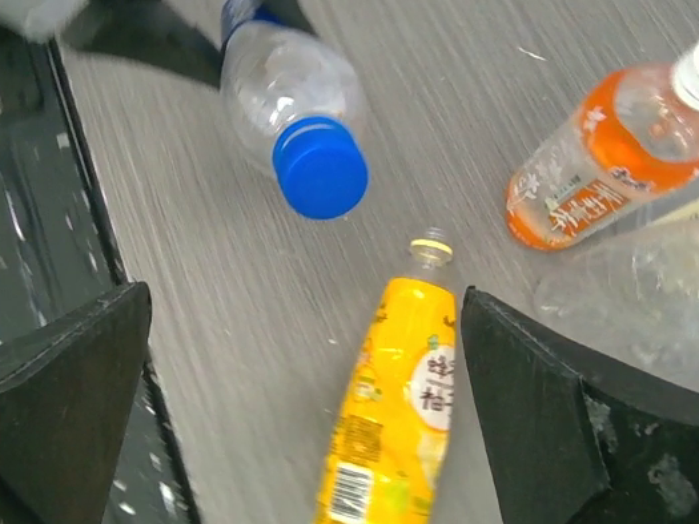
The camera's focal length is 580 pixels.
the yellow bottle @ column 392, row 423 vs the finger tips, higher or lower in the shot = lower
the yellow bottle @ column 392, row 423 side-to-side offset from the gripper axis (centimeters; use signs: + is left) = -5.2
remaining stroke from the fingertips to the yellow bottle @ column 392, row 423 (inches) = 2.1
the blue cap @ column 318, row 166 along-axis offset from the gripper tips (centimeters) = 5.5
